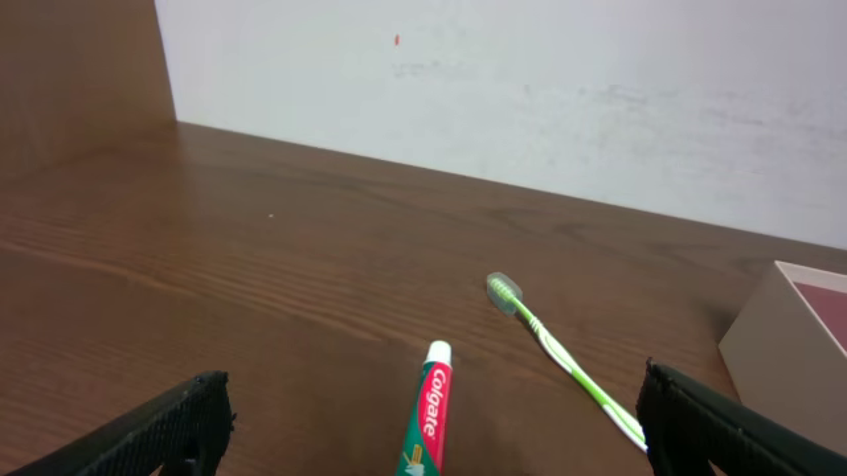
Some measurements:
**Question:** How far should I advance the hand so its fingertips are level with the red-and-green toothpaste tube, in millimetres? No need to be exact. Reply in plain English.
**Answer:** 104 mm more.

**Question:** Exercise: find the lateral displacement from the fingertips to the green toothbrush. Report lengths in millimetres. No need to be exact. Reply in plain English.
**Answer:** Should be 66 mm right.

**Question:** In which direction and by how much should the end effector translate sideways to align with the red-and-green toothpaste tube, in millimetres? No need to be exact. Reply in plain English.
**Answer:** Something like 3 mm right.

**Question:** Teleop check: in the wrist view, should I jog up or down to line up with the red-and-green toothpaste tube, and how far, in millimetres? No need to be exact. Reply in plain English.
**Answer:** 138 mm down.

